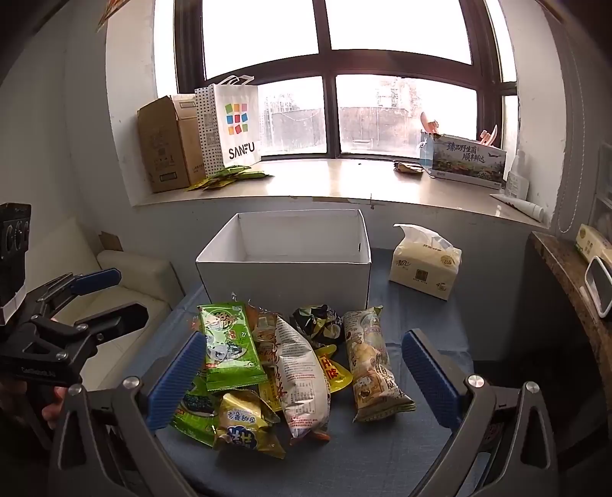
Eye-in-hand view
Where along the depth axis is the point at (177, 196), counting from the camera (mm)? 730 millimeters.
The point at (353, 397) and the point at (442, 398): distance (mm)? 251 millimeters.
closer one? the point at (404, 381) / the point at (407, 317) The point at (404, 381).
